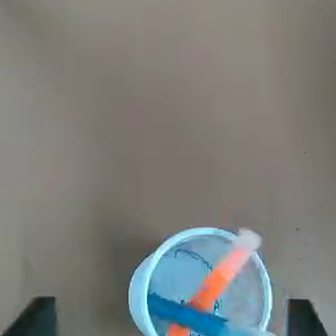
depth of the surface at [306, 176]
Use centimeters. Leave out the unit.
41.8
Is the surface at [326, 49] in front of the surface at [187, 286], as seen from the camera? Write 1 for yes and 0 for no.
0
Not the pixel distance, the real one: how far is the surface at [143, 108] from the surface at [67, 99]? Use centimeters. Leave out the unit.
6.9
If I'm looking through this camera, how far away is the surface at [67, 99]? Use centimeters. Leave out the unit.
39.2
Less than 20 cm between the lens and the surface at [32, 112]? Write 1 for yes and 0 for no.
0
